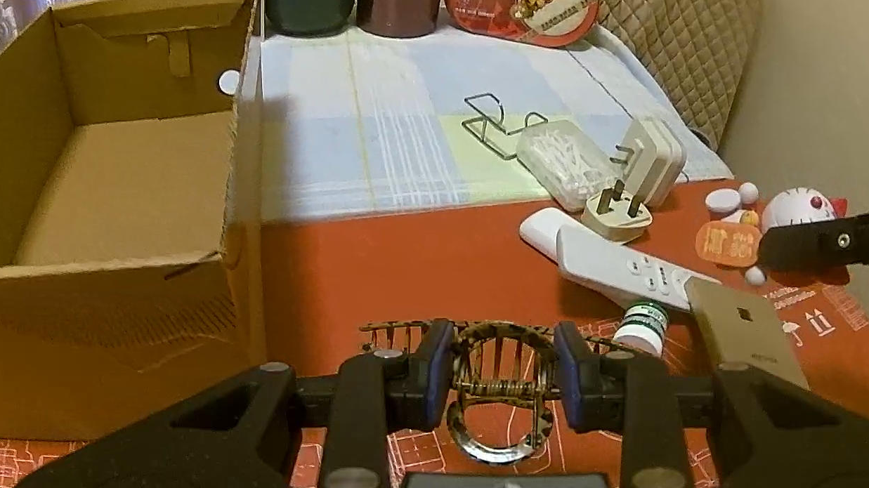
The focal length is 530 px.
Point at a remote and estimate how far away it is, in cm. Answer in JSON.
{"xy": [626, 266], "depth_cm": 33.4}
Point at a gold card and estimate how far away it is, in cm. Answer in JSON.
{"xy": [744, 327], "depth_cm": 32.4}
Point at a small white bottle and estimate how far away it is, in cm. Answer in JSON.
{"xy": [643, 323], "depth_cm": 30.6}
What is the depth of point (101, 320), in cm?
15.1
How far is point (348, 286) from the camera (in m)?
0.328
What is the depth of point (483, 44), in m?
0.671
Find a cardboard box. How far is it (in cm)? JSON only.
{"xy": [99, 207], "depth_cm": 32.2}
